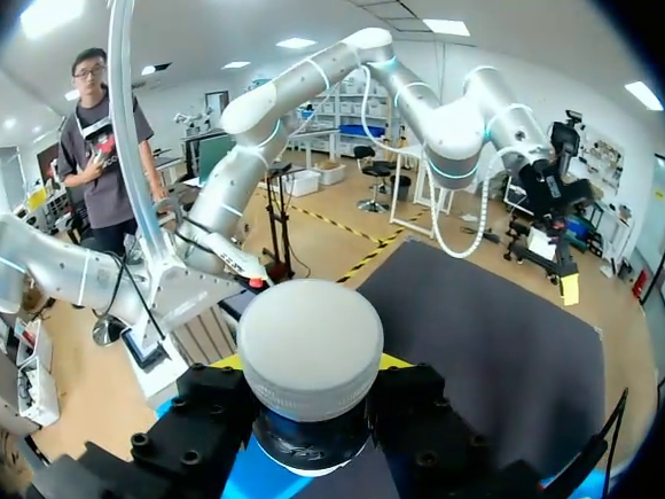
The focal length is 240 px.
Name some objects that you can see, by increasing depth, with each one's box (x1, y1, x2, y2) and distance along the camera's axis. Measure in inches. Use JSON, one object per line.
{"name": "black tripod", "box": [263, 163, 295, 283], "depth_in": 62.2}
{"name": "black office chair", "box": [353, 146, 392, 213], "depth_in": 93.7}
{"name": "white plastic bin", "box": [257, 170, 320, 197], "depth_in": 106.7}
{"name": "white plastic bin", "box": [316, 162, 345, 186], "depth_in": 118.0}
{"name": "white plastic bin", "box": [341, 78, 357, 94], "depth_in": 142.3}
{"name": "blue storage bin", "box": [341, 125, 385, 138], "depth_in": 149.2}
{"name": "white storage shelf", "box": [302, 77, 400, 156], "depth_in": 153.4}
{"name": "white plastic bin", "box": [339, 142, 353, 156], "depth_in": 163.6}

